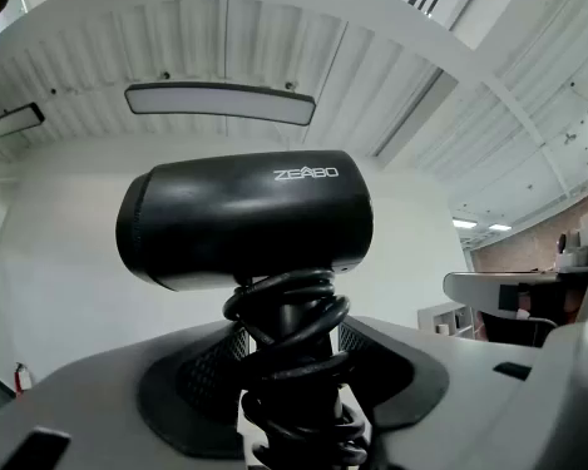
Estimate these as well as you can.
Prompt: how far pixel <138, 326> from the hair dryer at <245, 219>
[mm]
Response: I get 1328 mm.

Prompt: Please tell me the depth of the hair dryer at <245, 219> as seen from the camera. [mm]
Response: Looks like 85 mm.

Prompt: In three-dimensional space, how far apart are pixel <238, 193> and pixel <158, 79> (mm)?
Response: Around 1657 mm, point to point.

Prompt: Estimate the distance between the camera and pixel <138, 326>. [mm]
Response: The depth is 887 mm.

